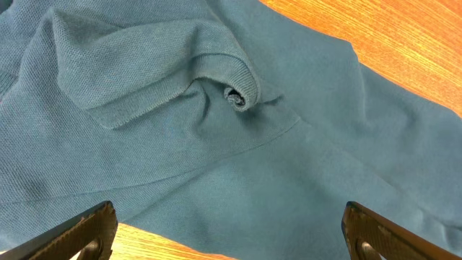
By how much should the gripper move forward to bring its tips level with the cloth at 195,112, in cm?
12.0 cm along the approach axis.
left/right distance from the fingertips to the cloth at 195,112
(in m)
0.031 m left, more or less.
